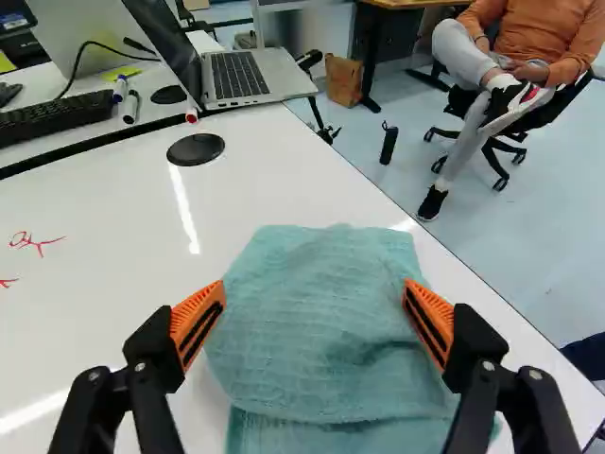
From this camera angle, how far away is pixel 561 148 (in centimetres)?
171.0

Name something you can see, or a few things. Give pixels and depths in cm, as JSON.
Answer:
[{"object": "green towel", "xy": [322, 322], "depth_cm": 14.8}, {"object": "round black cover", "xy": [196, 149], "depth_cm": 35.9}, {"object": "tabletop", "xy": [103, 235], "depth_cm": 26.3}]

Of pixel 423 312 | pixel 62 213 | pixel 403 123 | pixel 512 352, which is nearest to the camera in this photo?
pixel 423 312

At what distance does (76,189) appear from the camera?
312 mm

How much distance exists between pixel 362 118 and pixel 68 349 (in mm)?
2193

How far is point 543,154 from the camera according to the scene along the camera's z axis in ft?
5.450

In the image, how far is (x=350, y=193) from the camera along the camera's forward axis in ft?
0.993

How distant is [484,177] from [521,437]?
6.059ft

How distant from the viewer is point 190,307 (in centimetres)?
13.9

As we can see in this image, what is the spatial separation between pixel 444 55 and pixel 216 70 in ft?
3.479

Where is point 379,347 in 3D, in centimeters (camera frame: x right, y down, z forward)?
(4.4, 7.1, 14.3)

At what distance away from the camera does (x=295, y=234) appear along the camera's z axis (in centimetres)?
24.8

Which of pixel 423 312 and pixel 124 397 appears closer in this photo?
pixel 124 397

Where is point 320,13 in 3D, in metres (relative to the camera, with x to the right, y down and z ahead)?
(0.086, -1.812, 1.810)

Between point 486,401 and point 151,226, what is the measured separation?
1.077ft

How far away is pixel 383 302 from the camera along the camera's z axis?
152 millimetres

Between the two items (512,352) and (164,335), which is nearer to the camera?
(164,335)

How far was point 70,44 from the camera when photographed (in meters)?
0.488
